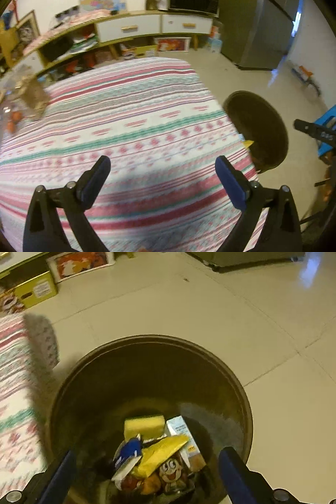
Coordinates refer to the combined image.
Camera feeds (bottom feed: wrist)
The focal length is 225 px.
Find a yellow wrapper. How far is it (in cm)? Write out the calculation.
Location: (160, 454)
Opposite edges: (133, 474), (181, 434)
Size in the image = sqrt((181 - 133)^2 + (474 - 434)^2) = 62 px
Physical size ≈ 12.3 cm
Depth = focal length * physical size / size in the image = 225 * 12.3 / 62 = 44.6 cm
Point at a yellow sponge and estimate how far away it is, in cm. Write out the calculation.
Location: (143, 424)
Opposite edges: (143, 416), (145, 440)
Size in the image = sqrt((145 - 143)^2 + (440 - 416)^2) = 24 px
Physical size ≈ 5.2 cm
Depth = focal length * physical size / size in the image = 225 * 5.2 / 24 = 48.8 cm
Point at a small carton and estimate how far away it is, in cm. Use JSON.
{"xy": [182, 431], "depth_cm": 44.4}
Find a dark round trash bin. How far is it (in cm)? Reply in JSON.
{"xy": [87, 384], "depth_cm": 32.4}
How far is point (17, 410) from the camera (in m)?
0.246
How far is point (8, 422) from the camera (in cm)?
23.7
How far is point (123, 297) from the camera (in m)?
0.843
